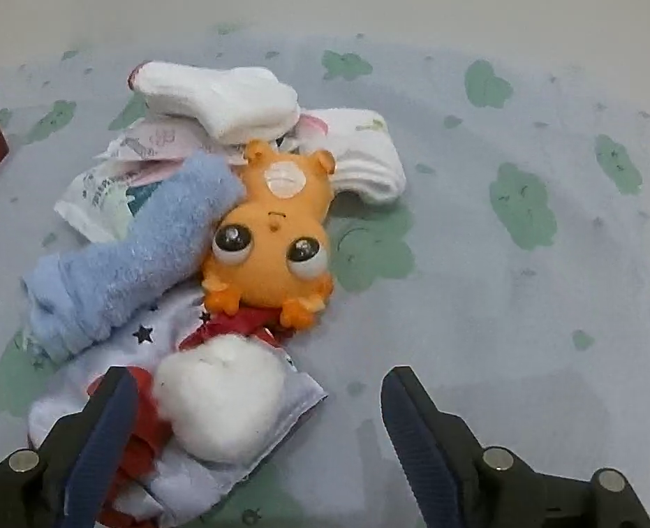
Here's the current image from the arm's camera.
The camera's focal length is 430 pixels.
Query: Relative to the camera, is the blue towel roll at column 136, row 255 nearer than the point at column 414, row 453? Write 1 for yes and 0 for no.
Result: 0
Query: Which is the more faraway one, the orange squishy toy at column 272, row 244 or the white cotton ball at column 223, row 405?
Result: orange squishy toy
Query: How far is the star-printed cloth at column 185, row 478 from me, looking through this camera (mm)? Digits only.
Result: 119
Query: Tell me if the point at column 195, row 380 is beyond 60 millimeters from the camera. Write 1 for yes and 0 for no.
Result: 1
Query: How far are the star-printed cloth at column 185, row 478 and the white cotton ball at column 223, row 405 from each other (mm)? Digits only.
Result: 29
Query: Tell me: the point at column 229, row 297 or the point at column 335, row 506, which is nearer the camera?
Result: point at column 335, row 506
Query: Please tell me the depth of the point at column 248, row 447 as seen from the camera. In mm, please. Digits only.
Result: 124
